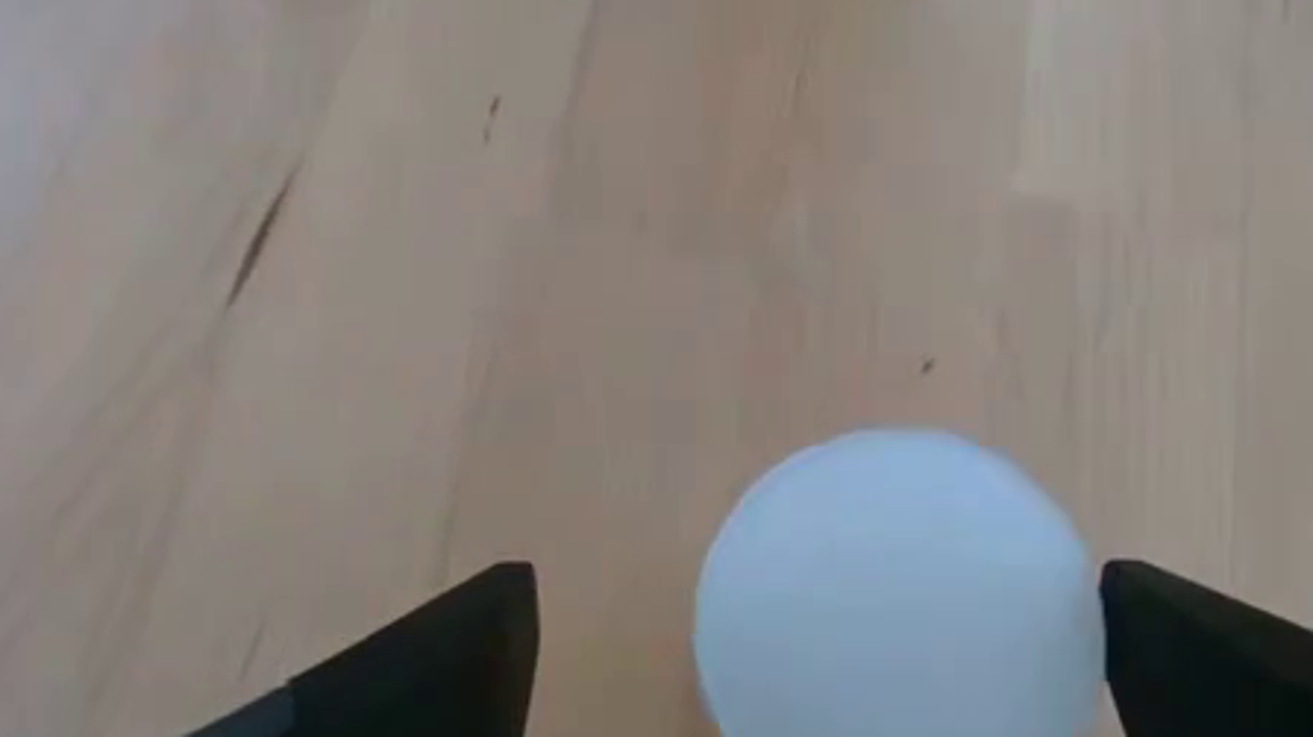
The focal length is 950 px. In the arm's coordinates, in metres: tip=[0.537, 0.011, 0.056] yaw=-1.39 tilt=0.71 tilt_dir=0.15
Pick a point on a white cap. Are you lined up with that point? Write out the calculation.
White cap: at (897, 635)
Going straight down, the gripper lands at: (832, 614)
Error right in the image ≈ 0.005 m
Error up in the image ≈ -0.004 m
Image right, in the arm's axes = (cos(yaw), sin(yaw)) = (cos(-1.39), sin(-1.39)) = (0.180, -0.984)
Image up, in the arm's axes = (-sin(yaw), cos(yaw)) = (0.984, 0.180)
Move = error right · image right + error up · image up = 0.005 · (0.180, -0.984) + (-0.004) · (0.984, 0.180) = (-0.003, -0.006) m
Goal = tip + move = (0.537, 0.011) + (-0.003, -0.006) = (0.534, 0.005) m
Length of the move = √((-0.003)² + (-0.006)²) = 0.007 m
Lined up (within 0.02 m)? 0.007 < 0.02, so yes
